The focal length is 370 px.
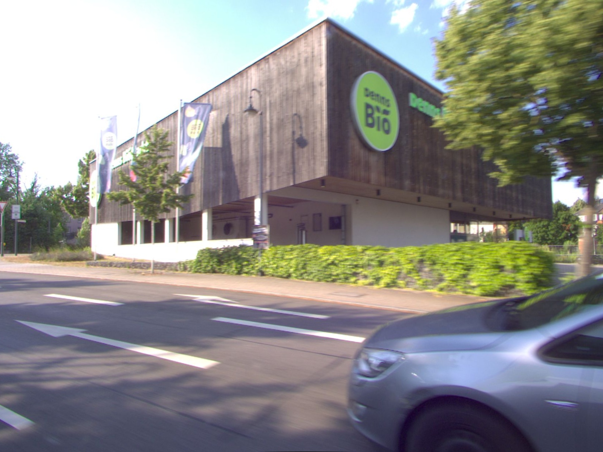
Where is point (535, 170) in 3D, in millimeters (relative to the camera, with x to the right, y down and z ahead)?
(5079, -1150, 8020)

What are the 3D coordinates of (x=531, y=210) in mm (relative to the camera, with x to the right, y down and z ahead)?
(18809, -1197, 30089)

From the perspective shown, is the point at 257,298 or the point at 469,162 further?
the point at 469,162

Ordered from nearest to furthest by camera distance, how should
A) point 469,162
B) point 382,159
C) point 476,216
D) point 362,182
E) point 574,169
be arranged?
point 574,169
point 362,182
point 382,159
point 469,162
point 476,216

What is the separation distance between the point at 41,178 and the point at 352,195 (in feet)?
252

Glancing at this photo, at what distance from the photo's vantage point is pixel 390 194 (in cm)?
1979

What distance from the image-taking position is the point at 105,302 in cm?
867

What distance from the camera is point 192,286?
452 inches

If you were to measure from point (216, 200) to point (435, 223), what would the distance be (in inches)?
648

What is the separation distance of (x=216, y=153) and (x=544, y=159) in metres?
14.4

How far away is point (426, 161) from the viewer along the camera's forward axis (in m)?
18.1

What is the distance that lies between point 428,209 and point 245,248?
16286mm

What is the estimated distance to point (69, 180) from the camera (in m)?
35.3

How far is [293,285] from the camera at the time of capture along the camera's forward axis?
37.1 ft

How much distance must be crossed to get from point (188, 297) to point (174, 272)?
22.7 feet

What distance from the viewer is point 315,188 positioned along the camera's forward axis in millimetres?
17865

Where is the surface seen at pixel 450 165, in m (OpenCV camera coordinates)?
(7.98, -3.14, 19.84)

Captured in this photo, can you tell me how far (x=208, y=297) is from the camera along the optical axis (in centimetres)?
940

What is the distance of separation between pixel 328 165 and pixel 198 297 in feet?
21.0

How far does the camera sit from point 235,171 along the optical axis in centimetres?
1712

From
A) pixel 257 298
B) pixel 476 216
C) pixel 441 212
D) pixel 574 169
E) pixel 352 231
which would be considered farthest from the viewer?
pixel 476 216

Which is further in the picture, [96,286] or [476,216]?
[476,216]

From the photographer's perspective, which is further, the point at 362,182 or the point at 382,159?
the point at 382,159
